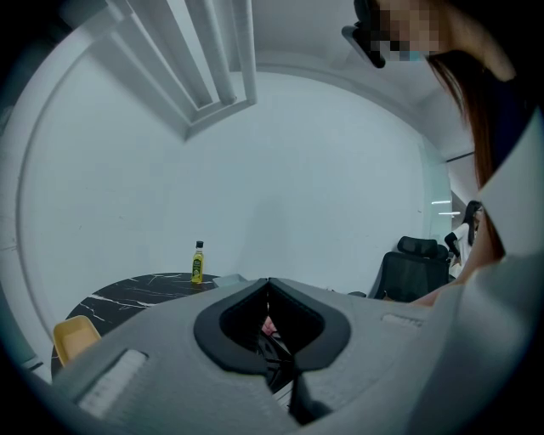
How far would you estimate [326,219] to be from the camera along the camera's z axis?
2.841 ft

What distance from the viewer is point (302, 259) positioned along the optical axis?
0.861 m

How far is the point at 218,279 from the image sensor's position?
1.887 ft

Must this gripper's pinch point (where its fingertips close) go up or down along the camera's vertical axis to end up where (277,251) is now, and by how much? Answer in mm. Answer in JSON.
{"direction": "down", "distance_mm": 193}

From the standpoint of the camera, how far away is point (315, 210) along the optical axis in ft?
2.845

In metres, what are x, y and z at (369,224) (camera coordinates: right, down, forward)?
(0.782, 0.068, 0.866)

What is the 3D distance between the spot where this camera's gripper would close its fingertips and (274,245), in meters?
0.769

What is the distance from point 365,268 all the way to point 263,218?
91.7cm

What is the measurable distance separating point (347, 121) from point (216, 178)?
121.6cm

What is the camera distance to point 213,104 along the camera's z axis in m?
0.891

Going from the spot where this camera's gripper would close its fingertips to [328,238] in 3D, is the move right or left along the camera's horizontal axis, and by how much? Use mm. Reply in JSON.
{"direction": "right", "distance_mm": 410}

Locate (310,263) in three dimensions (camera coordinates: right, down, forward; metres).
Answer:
(0.289, 0.341, 0.861)

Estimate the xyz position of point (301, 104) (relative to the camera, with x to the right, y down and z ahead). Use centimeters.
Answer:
(27.1, -97.2, 88.8)

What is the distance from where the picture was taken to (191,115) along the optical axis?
0.854 m

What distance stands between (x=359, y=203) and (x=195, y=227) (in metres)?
1.247

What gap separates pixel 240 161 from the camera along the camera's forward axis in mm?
876

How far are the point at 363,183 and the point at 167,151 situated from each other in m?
1.509

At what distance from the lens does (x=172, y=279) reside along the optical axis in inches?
19.98

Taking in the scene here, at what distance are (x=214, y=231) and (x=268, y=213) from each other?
0.400 metres

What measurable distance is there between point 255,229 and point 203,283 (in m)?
0.456

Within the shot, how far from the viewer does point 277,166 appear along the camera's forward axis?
87.3 cm

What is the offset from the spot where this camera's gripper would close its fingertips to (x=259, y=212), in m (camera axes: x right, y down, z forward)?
(-0.078, -0.076, 0.758)
